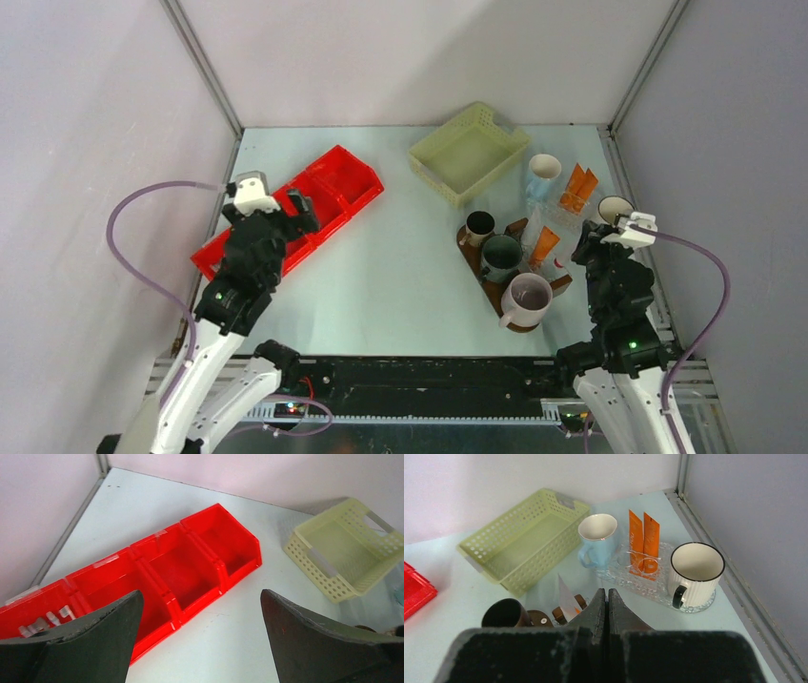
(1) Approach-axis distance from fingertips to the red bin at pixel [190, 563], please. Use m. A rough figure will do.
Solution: 0.24 m
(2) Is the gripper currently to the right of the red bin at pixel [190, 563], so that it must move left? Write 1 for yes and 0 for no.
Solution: 1
